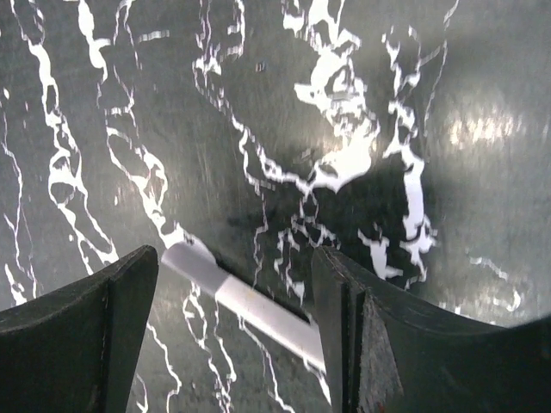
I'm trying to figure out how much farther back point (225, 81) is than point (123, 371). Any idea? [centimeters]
About 4.5 cm
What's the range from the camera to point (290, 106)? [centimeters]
About 14.5 cm
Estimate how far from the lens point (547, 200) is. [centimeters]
About 12.7 cm
